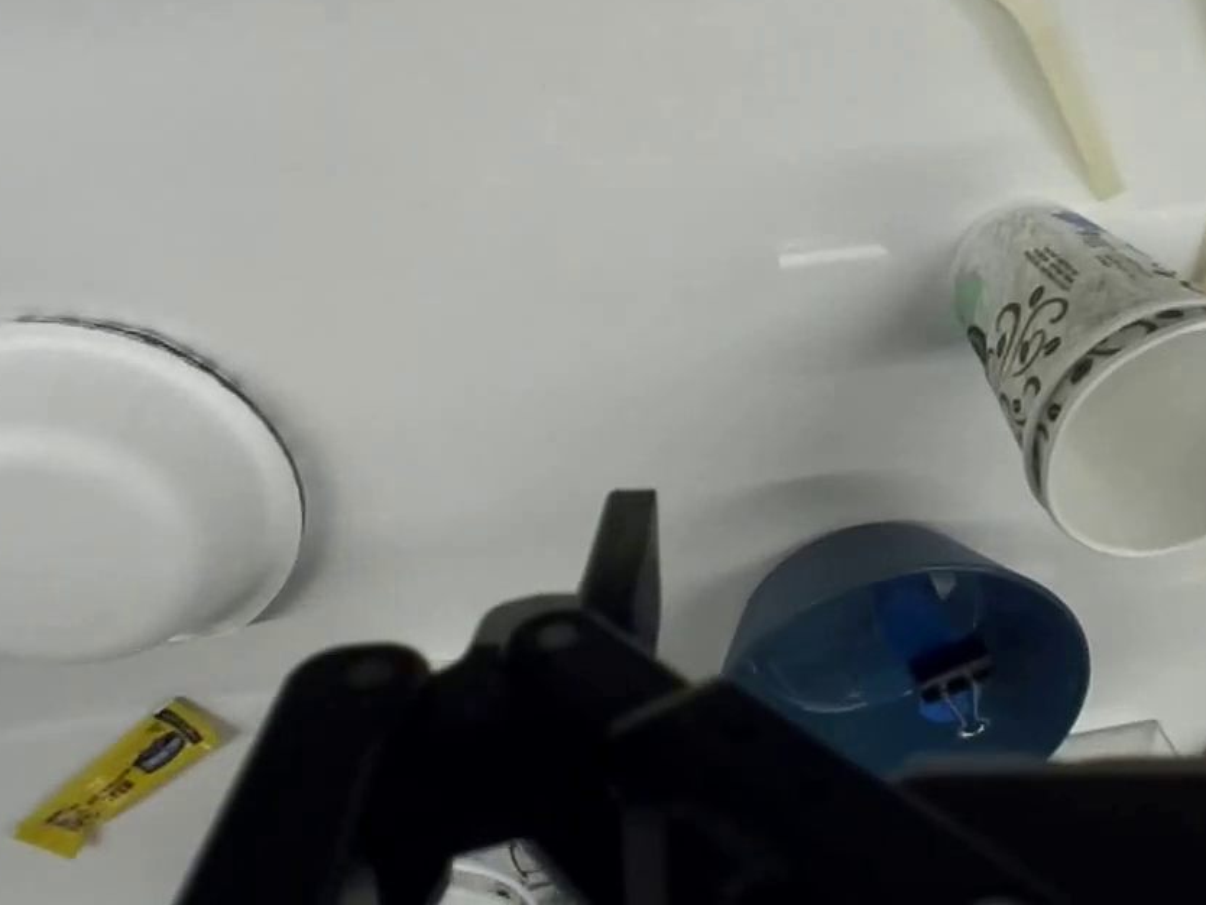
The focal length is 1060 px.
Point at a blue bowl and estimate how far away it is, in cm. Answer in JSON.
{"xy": [816, 596], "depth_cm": 41.6}
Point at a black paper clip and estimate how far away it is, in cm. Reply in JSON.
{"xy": [950, 670], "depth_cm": 44.6}
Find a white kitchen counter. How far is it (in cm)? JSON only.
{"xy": [469, 184], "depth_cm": 36.5}
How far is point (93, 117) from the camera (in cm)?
33.1
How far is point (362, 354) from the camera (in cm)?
39.2
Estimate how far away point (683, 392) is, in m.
0.43
